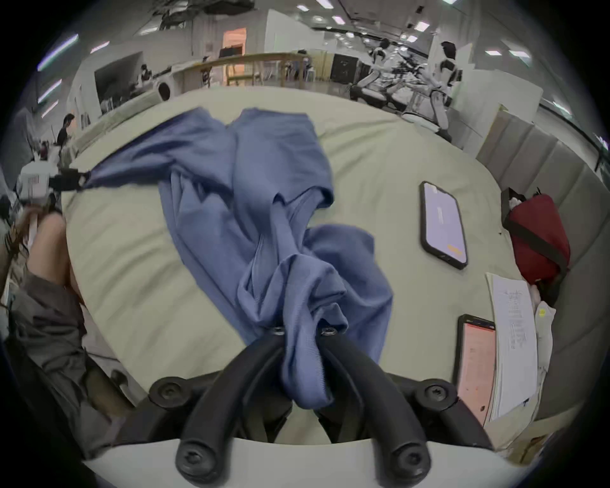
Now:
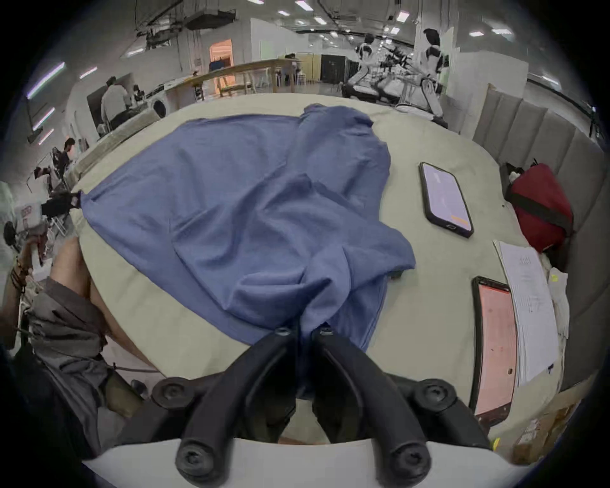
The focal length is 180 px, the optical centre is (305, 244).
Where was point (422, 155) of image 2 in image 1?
[425, 173]
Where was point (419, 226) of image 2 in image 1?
[413, 256]
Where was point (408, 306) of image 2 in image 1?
[389, 343]
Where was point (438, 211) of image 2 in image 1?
[434, 239]
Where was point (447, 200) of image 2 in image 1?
[445, 226]
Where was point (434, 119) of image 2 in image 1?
[438, 132]
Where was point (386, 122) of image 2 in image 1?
[391, 132]
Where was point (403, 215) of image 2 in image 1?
[398, 241]
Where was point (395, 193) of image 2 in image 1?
[393, 215]
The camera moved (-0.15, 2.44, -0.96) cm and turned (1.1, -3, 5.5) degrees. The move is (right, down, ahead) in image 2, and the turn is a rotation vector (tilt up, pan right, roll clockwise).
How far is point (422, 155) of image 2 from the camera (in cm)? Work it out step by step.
Same point in image 1: (425, 173)
Lens distortion: too large to triangulate
Depth by eye ≈ 30.0 cm
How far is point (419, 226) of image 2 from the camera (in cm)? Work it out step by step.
Same point in image 1: (413, 256)
Lens distortion: too large to triangulate
Depth by eye ≈ 18.0 cm
